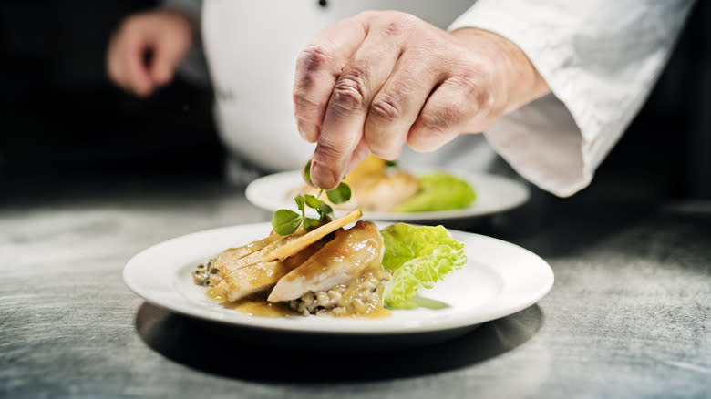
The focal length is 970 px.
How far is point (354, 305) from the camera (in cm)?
57.7
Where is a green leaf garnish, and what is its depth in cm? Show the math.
Pixel: (417, 259)
Opposite edges: (384, 293), (450, 235)
Span in the image = sqrt((450 - 384)^2 + (293 - 235)^2) = 88 px
Physical span: about 5.7 cm
Distance = focal length * physical span / span in the image = 970 * 5.7 / 88 = 62.8 cm
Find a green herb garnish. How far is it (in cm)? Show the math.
Pixel: (309, 200)
Opposite edges: (274, 229), (347, 185)
Span in the image = sqrt((347 - 274)^2 + (229 - 185)^2) = 85 px
Physical span: about 5.4 cm
Distance = focal length * physical span / span in the image = 970 * 5.4 / 85 = 61.6 cm
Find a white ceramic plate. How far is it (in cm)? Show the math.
Pixel: (462, 288)
Opposite edges: (127, 281), (546, 291)
Span in the image = sqrt((546 - 127)^2 + (291 - 281)^2) = 419 px
Physical span: about 26.1 cm
Distance = focal length * physical span / span in the image = 970 * 26.1 / 419 = 60.4 cm
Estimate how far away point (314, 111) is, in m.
0.61
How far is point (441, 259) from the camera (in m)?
0.62
